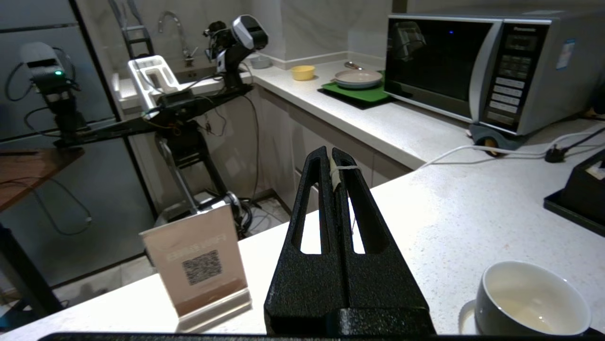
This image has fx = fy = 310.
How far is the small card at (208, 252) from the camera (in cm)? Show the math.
True size: about 9.8 cm
Opposite edges: (160, 275), (237, 240)
Size in the image = sqrt((237 - 160)^2 + (275 - 240)^2) = 85 px
Distance = focal length * true size / size in the image = 310 * 9.8 / 85 = 35.7 cm
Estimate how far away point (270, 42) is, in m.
1.677
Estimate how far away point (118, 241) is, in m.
1.608
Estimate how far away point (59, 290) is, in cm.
150.2
